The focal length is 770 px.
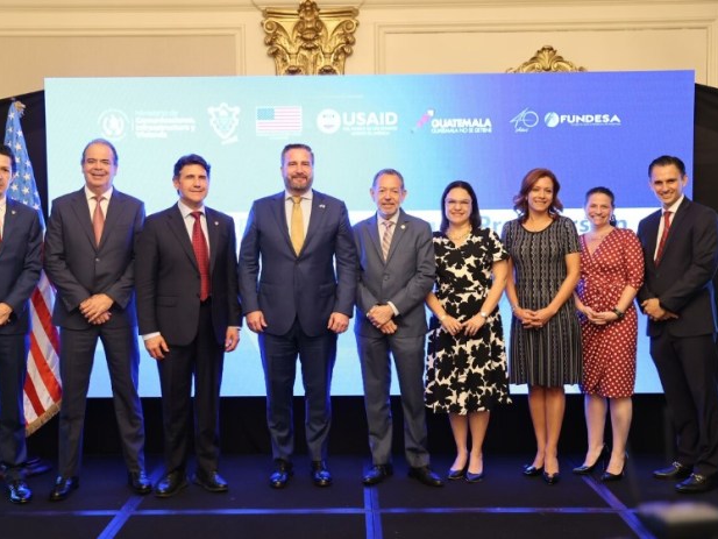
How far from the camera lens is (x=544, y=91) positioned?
181 inches

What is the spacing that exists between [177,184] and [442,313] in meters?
1.47

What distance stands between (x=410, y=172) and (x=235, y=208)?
1.06 meters

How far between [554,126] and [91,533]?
331 cm

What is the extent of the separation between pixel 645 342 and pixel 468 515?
1765 millimetres

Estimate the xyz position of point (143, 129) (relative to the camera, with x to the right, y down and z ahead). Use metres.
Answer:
(-1.27, -0.82, 4.50)

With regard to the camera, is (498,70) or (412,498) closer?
(412,498)

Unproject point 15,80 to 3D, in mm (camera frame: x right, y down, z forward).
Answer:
(-2290, -1257, 5079)

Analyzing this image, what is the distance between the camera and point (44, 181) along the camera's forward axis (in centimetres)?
471

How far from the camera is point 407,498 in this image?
12.0 ft

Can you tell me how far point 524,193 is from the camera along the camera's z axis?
395cm

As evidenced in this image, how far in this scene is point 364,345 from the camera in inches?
154

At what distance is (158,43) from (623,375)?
356cm

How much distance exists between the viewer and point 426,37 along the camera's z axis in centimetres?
511

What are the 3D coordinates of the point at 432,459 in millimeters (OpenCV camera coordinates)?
(433, 1121, 4548)

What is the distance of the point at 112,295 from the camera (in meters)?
3.66

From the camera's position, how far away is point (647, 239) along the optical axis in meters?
4.06

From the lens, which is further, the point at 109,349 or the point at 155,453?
the point at 155,453

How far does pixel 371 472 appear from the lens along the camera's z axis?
13.0 ft

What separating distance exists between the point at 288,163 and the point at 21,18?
2.54 metres
